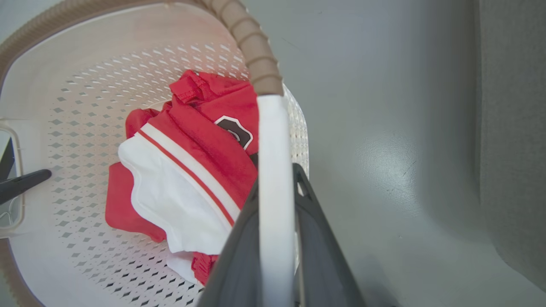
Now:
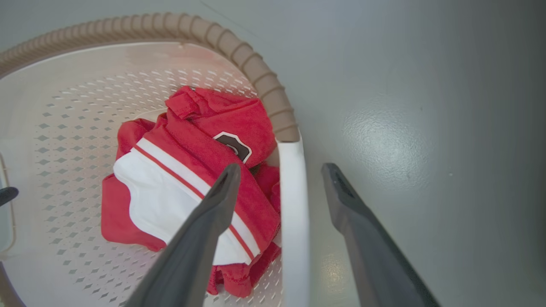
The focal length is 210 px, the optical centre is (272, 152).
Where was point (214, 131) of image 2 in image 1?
[215, 116]
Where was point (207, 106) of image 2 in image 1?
[209, 90]
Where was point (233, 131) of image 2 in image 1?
[234, 115]
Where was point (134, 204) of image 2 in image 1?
[136, 189]
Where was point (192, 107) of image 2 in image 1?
[195, 91]
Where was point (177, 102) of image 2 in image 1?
[180, 86]
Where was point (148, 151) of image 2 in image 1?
[150, 135]
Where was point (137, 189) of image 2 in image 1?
[140, 174]
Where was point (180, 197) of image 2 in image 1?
[178, 182]
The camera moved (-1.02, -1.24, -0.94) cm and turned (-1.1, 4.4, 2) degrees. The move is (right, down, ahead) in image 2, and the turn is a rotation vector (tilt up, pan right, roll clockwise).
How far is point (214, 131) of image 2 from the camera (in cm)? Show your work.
Same point in image 1: (215, 116)
Lens distortion: small
With the camera's turn undone = (215, 116) rotated by (1.1, -4.4, -2) degrees = (196, 113)
Disparity in x = 196 − 214 = -18 px
Pixels from centre = 196 − 272 = -76 px
Depth = (focal length × move right − pixels from centre × move ahead) ÷ disparity = (210 × (-1.02) − (-76) × (-0.94)) ÷ (-18) = (-214.2 − 71.44) ÷ (-18) = -285.64 ÷ (-18) = 15.9 cm
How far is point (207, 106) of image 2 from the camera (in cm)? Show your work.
Same point in image 1: (209, 90)
Lens distortion: small
With the camera's turn undone = (209, 90) rotated by (1.1, -4.4, -2) degrees = (188, 86)
Disparity in y = 86 − 106 = -20 px
Pixels from centre = 86 − 152 = -66 px
Depth = (focal length × move down − pixels from centre × move ahead) ÷ disparity = (210 × (-1.24) − (-66) × (-0.94)) ÷ (-20) = (-260.4 − 62.04) ÷ (-20) = -322.44 ÷ (-20) = 16.1 cm
